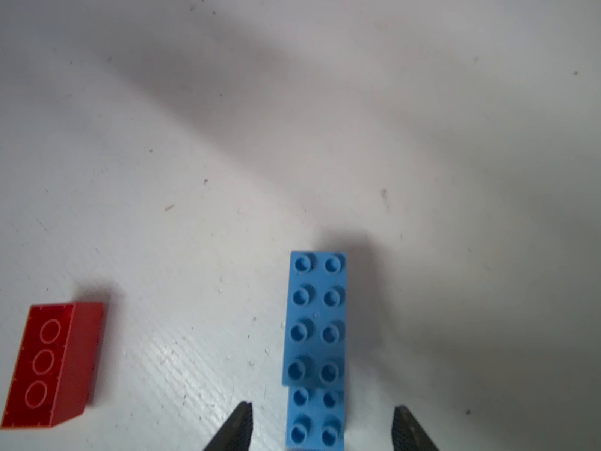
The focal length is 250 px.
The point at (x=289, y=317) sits 5in from the camera.
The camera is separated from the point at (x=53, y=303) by 7in.
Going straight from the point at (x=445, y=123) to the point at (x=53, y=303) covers 11in.
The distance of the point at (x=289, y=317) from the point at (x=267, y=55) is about 7in.
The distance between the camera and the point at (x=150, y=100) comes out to 8in.
